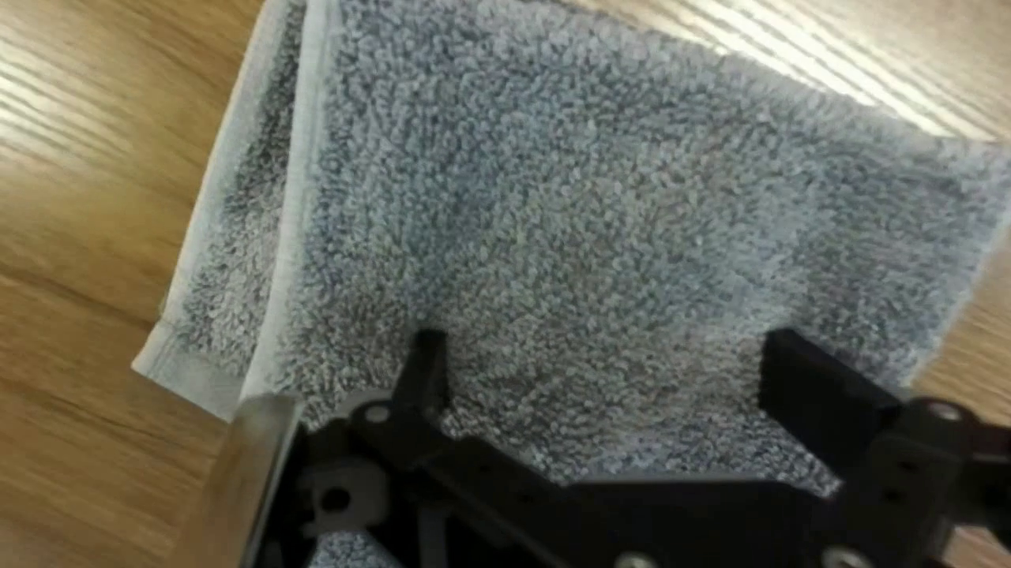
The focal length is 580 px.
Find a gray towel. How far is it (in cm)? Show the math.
Pixel: (580, 196)
Opposite edges: (222, 177), (951, 318)
Apparent span = sqrt((951 - 222)**2 + (318 - 177)**2) = 743 px
Actual span ~ 21.3 cm
Depth = focal length * actual span / apparent span = 580 * 21.3 / 743 = 16.6 cm
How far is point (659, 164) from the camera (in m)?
0.159
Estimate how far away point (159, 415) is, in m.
0.188
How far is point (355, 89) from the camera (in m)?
0.152
